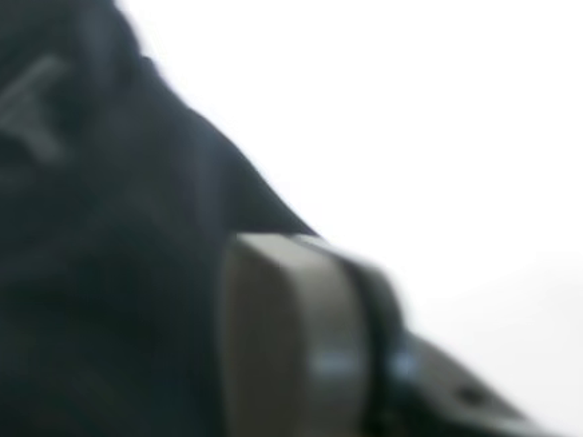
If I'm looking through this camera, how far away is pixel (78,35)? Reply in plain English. About 205 millimeters.
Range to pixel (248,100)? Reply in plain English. About 242 millimeters from the camera.
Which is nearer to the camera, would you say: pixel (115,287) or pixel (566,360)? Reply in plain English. Pixel (115,287).
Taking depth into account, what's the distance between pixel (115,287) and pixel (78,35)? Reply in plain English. Looks like 75 millimeters.
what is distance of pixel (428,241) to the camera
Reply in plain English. The depth is 231 millimeters.
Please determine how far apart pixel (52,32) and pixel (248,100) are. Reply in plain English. Around 66 millimeters.
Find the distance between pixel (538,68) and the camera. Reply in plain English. Pixel (538,68) sits about 268 millimeters away.
